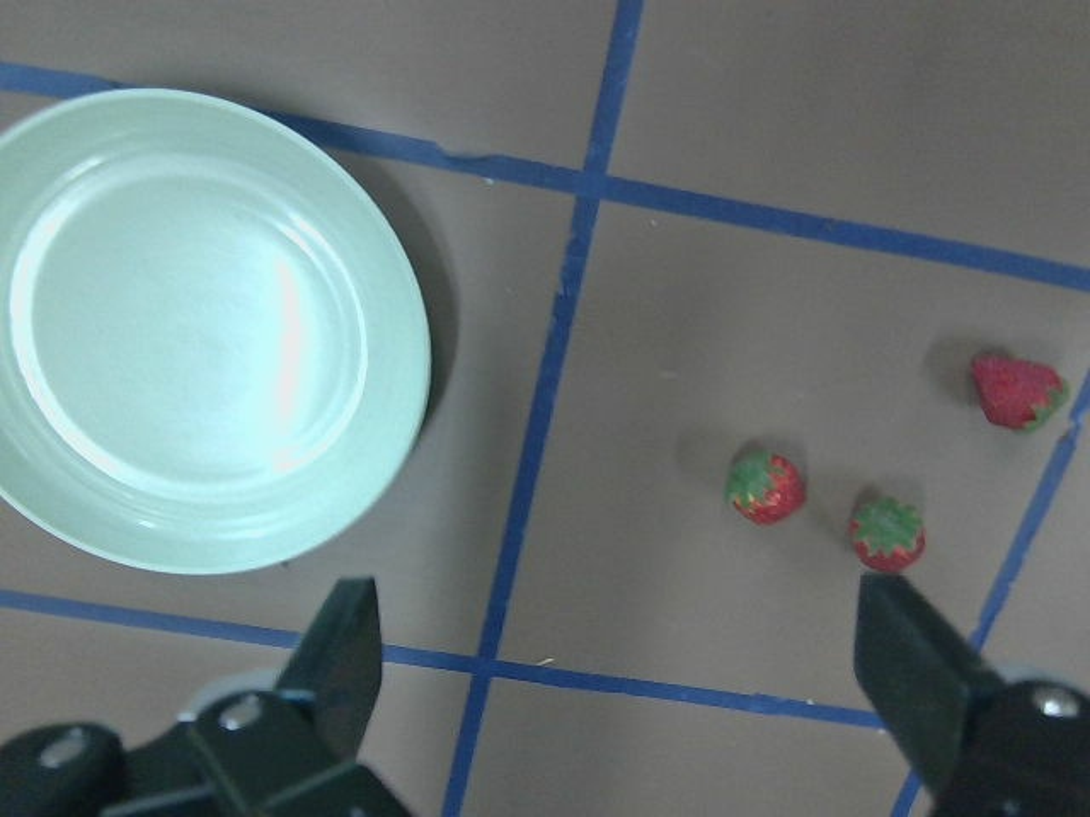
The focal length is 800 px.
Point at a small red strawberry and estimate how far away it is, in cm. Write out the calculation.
Position in the image: (767, 489)
Edges: (739, 461), (791, 513)
Apparent size = √((791 − 739)² + (513 − 461)²) = 74 px
True size ≈ 3.1 cm
Depth = focal length × true size ÷ apparent size = 800 × 3.1 ÷ 74 = 33.5 cm
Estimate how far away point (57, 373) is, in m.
0.332
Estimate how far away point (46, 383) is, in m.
0.332
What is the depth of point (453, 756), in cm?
40.9
